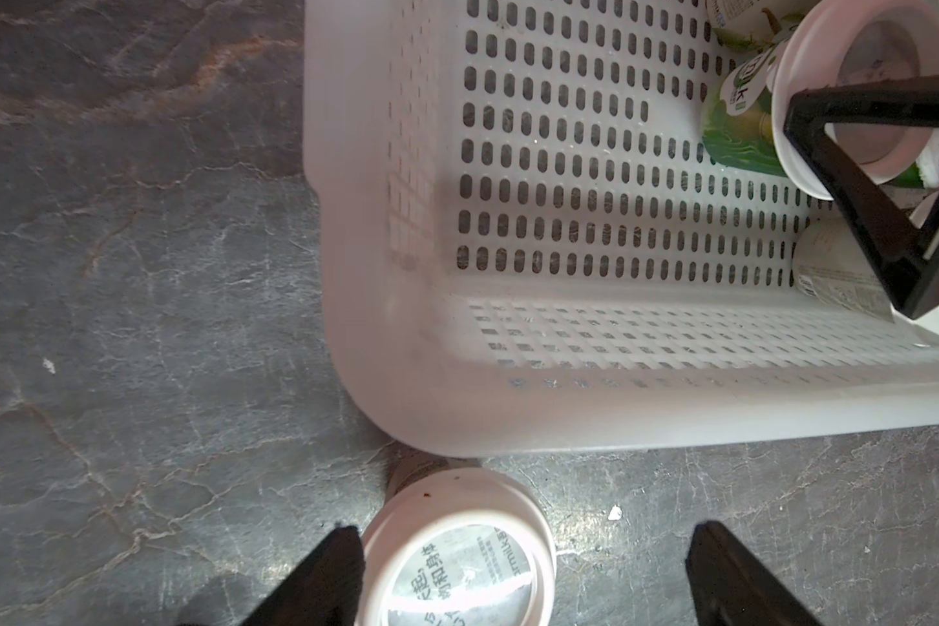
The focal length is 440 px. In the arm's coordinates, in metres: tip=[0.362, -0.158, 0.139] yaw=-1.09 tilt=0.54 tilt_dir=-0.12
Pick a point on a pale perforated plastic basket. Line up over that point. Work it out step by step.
Pale perforated plastic basket: pixel (563, 300)
Spot straight below the gripper: (443, 399)
Offset right in the image ≈ 0.060 m
Offset up in the image ≈ 0.046 m
Image right, in the arm's axes = (cos(yaw), sin(yaw)) = (cos(-1.09), sin(-1.09)) = (0.462, -0.887)
Image up, in the arm's axes = (-sin(yaw), cos(yaw)) = (0.887, 0.462)
Move = offset right * image right + offset up * image up = 0.060 * (0.462, -0.887) + 0.046 * (0.887, 0.462) = (0.069, -0.032) m
Goal = tip + move = (0.362, -0.158) + (0.069, -0.032) = (0.431, -0.190) m
Length of the move = sqrt(0.069^2 + (-0.032)^2) = 0.076 m
Lined up before moving (within 0.02 m)? 0.076 >= 0.02, so no
